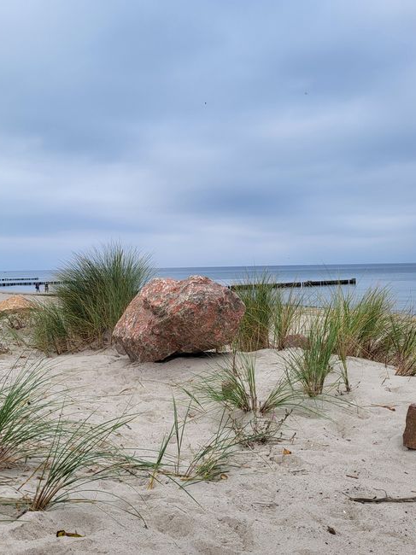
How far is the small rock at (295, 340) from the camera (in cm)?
564.6
